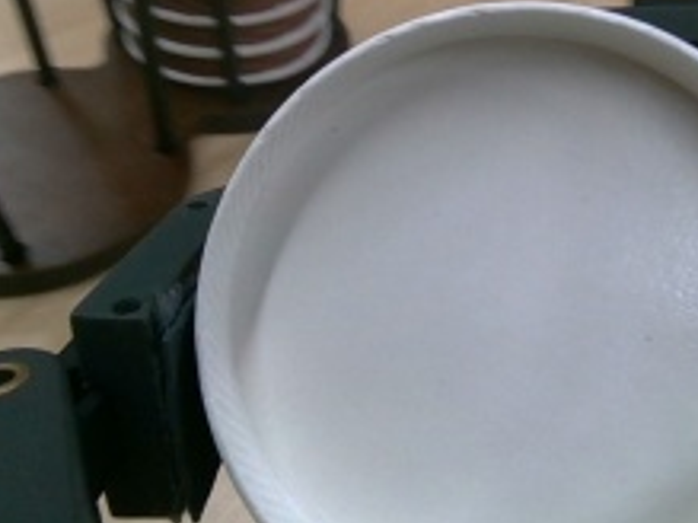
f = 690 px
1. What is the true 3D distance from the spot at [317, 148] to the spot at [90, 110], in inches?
8.7 inches
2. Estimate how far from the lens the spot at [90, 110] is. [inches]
10.9 inches
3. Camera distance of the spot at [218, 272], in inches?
3.2 inches
